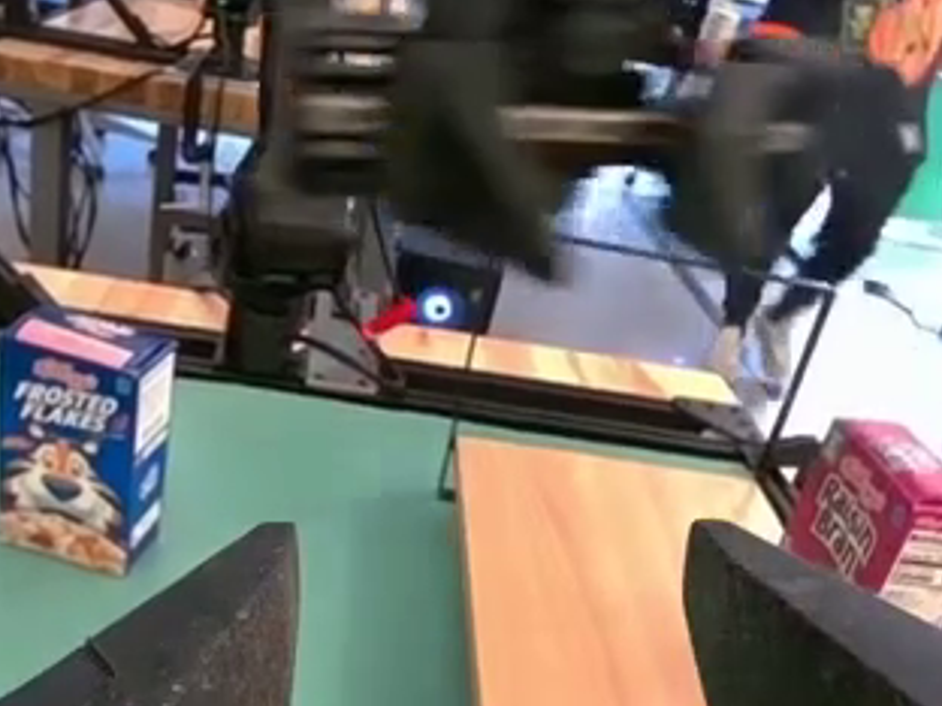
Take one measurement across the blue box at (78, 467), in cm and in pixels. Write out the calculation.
True size ≈ 12.5 cm
Opposite edges: (71, 559), (90, 318)
Size in the image = √((90 - 71)² + (559 - 318)²) = 242 px
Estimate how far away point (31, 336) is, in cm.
46.1
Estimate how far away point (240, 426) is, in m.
0.656
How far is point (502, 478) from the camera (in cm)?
57.8
